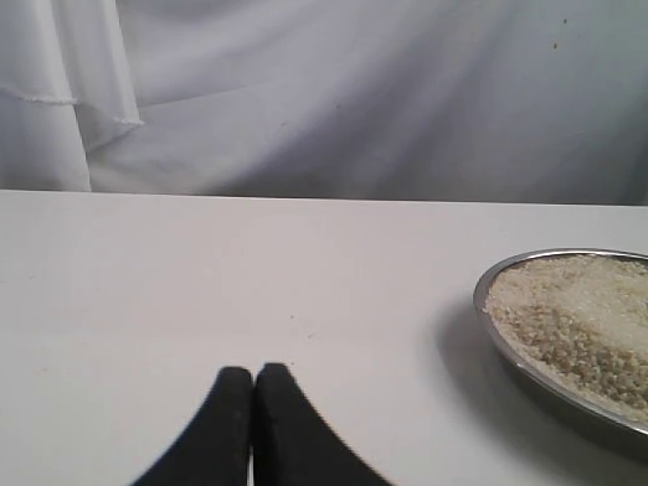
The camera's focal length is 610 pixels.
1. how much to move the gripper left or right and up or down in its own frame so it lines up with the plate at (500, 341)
15.2 centimeters right / 10.1 centimeters down
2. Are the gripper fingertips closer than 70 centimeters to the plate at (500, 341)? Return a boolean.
true
